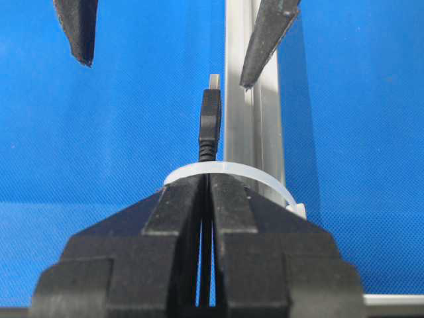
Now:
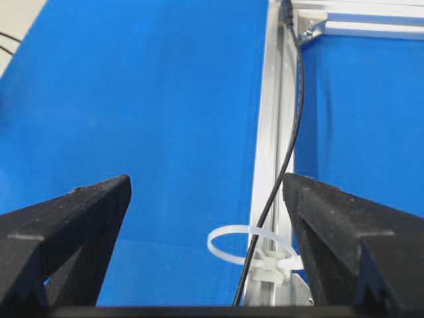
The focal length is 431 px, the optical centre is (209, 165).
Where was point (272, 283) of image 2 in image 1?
hidden
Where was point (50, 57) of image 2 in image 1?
out of view
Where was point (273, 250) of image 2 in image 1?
hidden
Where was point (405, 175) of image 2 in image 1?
[403, 88]
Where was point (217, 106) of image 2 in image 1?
[157, 23]
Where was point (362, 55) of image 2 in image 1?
out of view
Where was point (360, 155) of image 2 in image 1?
[344, 68]
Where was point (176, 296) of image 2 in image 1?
hidden
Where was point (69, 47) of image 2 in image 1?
out of view
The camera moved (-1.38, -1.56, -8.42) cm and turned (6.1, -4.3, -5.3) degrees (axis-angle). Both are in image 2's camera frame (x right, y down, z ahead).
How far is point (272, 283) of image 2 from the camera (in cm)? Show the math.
Same point in image 1: hidden, so can't triangulate
Estimated depth ≈ 27.4 cm
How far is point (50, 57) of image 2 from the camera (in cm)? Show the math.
Same point in image 1: out of view, so can't triangulate
Estimated depth ≈ 46.4 cm
